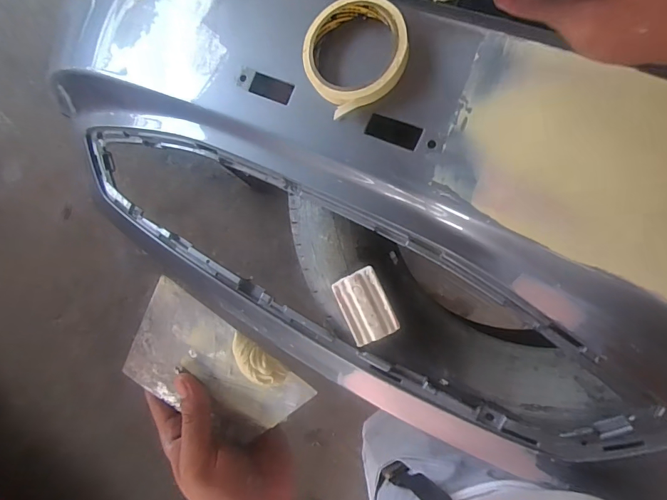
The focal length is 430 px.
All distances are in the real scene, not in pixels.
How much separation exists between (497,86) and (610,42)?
5.59 inches

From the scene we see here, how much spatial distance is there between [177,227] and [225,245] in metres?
0.166

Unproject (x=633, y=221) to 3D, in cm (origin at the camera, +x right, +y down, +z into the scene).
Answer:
(22.7, -2.2, 35.0)

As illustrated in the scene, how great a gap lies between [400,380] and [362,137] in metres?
0.248

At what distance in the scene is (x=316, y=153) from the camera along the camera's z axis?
1.426ft

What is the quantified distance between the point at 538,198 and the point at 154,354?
0.319 metres

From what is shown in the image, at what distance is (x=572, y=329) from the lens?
0.388 m

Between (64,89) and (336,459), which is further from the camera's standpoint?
(336,459)

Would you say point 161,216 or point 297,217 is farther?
point 161,216

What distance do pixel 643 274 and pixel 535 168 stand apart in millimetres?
115

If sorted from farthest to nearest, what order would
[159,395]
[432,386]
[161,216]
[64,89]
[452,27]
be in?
1. [161,216]
2. [64,89]
3. [432,386]
4. [452,27]
5. [159,395]

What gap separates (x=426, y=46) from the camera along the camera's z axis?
0.403 meters

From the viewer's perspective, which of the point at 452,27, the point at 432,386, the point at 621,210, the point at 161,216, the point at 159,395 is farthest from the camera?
the point at 161,216

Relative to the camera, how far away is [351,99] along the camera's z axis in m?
0.394

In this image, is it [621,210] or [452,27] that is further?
[452,27]

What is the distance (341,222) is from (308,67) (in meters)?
0.155

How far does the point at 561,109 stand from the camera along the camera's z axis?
359 mm

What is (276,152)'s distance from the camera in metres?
0.456

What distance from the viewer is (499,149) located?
37.5cm

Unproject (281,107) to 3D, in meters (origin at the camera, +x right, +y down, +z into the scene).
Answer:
(-0.054, -0.145, 0.438)

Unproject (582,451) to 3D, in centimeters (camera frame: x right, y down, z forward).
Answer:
(23.0, 18.8, 42.3)

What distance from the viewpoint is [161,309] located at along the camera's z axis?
0.274 m

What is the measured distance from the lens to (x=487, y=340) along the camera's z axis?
0.478 metres
